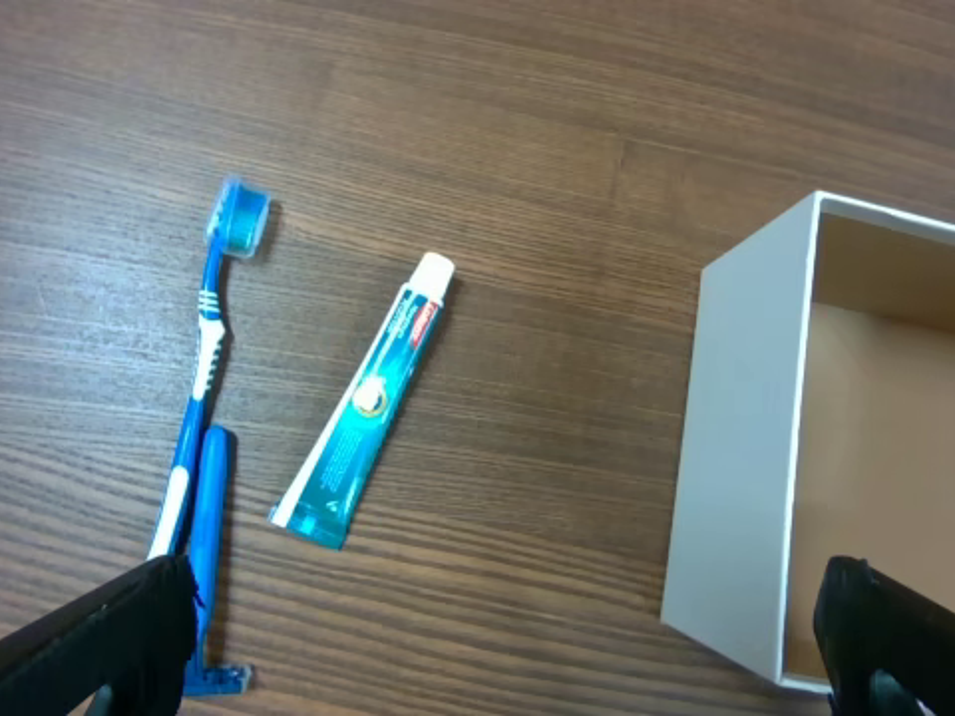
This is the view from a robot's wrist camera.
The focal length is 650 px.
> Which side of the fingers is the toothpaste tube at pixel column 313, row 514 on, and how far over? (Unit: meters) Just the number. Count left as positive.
0.088
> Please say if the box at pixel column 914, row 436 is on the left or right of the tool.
right
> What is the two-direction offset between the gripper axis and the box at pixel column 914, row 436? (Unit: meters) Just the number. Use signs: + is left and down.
(-0.223, 0.121)
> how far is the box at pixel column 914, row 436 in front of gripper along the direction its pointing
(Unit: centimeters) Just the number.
22.9
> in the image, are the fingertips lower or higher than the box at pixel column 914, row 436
lower
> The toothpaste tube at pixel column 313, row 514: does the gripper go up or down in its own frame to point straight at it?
down
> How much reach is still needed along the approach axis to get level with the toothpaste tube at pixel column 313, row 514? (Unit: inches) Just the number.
6.3
